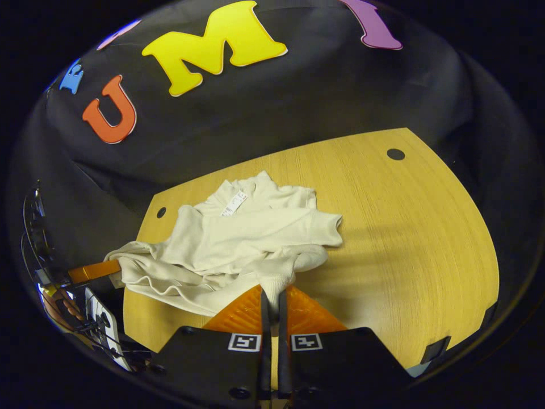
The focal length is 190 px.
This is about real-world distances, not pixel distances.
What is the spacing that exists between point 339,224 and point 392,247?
0.446 feet

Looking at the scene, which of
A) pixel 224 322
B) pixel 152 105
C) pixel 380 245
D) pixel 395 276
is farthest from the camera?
pixel 152 105

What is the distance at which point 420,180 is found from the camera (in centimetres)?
39.0

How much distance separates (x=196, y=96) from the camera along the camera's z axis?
1.350 feet

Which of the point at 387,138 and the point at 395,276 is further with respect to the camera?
the point at 387,138

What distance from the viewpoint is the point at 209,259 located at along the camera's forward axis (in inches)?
15.86

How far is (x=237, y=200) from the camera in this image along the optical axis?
1.791 ft

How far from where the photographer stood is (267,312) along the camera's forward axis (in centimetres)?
9.7

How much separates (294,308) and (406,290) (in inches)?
11.83

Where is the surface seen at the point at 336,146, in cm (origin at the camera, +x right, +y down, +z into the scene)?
(21.8, -22.6, 57.8)

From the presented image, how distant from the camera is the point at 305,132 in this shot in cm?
53.5

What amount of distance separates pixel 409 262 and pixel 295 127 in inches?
20.08

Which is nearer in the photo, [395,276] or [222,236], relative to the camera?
[395,276]

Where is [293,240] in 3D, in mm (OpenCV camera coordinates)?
(44, 82, 368)

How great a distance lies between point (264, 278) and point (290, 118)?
0.509 m

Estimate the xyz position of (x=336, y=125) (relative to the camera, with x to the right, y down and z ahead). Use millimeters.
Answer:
(200, -285, 507)

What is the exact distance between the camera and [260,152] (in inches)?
23.35

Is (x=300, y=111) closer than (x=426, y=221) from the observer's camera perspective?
No

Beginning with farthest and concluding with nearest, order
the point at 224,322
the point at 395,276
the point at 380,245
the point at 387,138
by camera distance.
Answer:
the point at 387,138
the point at 380,245
the point at 395,276
the point at 224,322

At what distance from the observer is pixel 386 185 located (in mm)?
420

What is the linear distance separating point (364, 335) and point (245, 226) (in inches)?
16.18

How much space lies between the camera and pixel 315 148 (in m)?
0.605

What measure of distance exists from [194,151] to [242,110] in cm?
23.5
